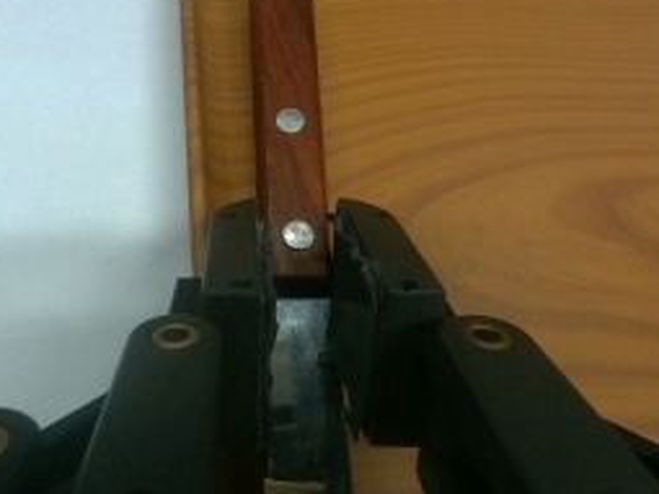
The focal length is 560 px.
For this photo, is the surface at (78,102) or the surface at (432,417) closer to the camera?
The surface at (432,417).
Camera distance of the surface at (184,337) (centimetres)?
Roughly 7.2 centimetres.
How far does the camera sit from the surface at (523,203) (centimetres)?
Roughly 14.6 centimetres.
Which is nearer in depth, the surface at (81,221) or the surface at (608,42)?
The surface at (81,221).
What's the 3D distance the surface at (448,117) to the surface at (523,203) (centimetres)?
Roughly 3.0 centimetres.
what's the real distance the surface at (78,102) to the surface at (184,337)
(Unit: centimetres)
Roughly 9.3 centimetres.
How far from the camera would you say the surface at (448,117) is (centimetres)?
Roughly 15.5 centimetres.
